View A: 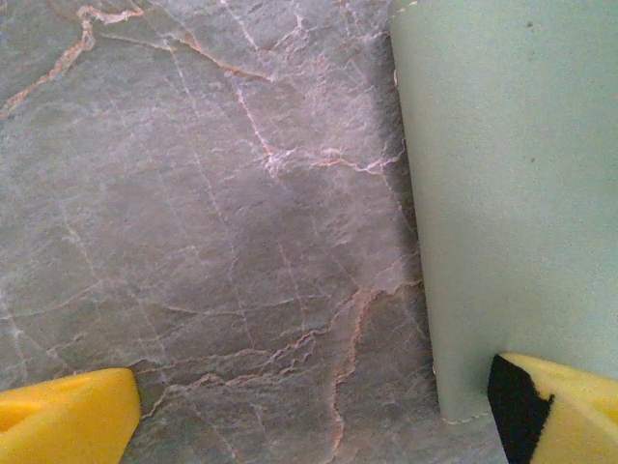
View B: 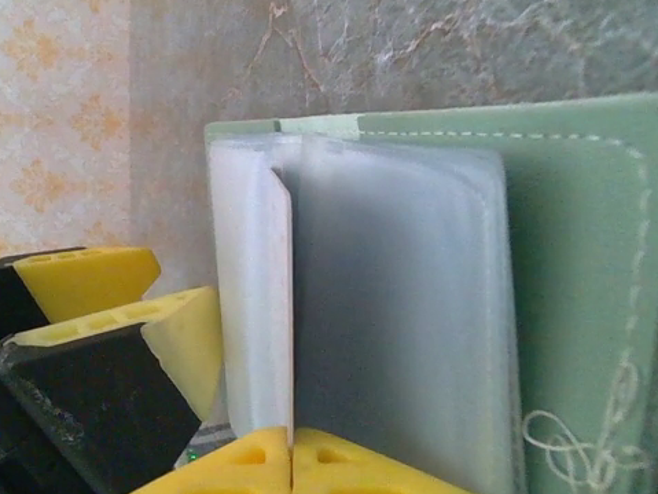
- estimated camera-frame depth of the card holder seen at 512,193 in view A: 3.3 in
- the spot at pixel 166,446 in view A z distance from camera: 3.8 in
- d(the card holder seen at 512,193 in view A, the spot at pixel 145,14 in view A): 3.7 in
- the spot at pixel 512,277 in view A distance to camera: 3.4 in
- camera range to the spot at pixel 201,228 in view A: 3.7 in
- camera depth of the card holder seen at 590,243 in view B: 2.3 in
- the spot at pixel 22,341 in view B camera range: 5.4 in
